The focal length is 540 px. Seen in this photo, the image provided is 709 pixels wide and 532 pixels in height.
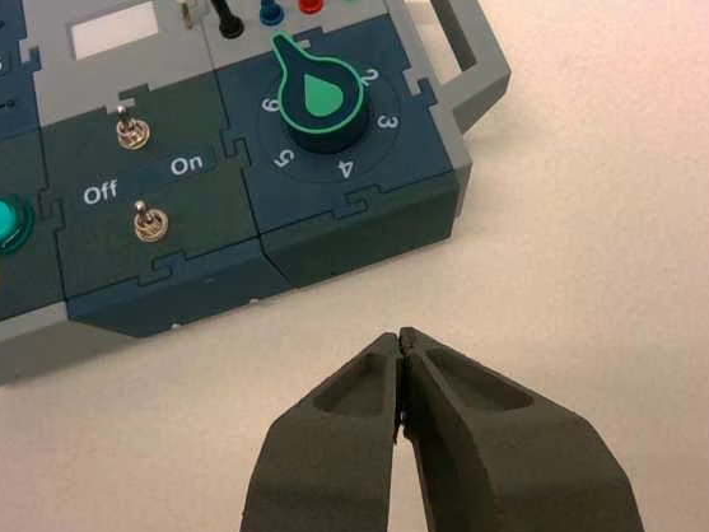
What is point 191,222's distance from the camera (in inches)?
10.47

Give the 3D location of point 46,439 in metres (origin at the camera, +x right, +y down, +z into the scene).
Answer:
(-0.185, 0.105, 0.329)

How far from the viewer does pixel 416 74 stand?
0.901ft

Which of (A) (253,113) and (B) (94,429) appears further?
(B) (94,429)

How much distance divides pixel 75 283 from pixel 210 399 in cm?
10.6

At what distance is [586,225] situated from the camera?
1.086ft

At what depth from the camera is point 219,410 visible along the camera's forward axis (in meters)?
0.322

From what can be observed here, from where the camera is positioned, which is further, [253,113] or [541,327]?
[541,327]

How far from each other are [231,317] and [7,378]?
0.432 feet

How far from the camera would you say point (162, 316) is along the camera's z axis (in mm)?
294

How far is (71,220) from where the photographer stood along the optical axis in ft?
0.893

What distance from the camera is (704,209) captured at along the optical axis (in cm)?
32.6

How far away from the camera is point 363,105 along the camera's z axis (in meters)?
0.252

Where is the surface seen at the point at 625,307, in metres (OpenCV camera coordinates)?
(0.160, 0.024, 0.315)

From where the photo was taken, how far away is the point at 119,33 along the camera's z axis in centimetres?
30.1

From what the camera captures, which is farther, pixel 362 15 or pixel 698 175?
pixel 698 175

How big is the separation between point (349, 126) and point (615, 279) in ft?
0.614

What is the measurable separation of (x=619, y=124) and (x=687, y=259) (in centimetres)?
9.7

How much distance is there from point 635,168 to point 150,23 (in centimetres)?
30.4

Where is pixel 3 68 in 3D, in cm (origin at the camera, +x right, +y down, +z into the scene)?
(-19.7, -11.1, 30.3)

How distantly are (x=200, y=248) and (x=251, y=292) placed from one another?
0.163 ft
